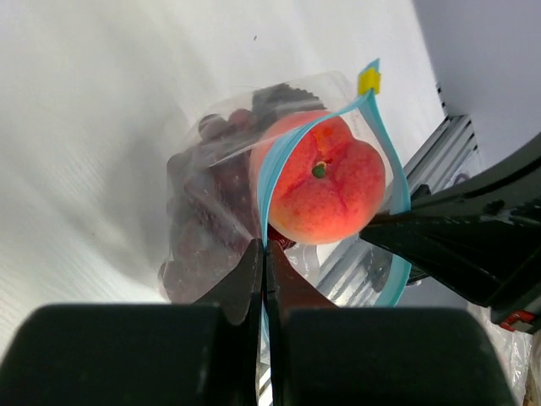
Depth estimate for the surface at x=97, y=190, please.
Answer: I'd estimate 281 mm.
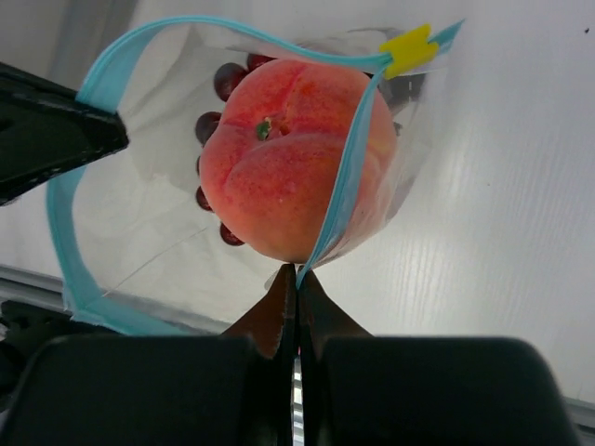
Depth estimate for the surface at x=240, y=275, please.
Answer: I'd estimate 378 mm.
